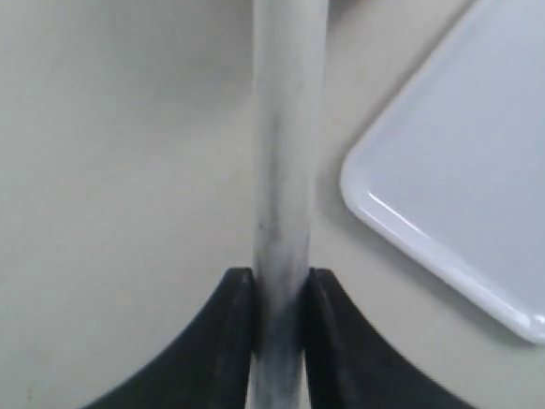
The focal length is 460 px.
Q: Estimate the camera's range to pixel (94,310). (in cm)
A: approx. 31.2 cm
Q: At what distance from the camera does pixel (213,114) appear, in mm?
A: approx. 290 mm
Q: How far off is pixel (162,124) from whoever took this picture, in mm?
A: approx. 292 mm
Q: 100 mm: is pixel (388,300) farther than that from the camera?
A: yes
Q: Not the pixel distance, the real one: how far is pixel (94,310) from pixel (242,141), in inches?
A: approx. 5.8 in
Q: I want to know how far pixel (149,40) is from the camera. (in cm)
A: approx. 28.4 cm
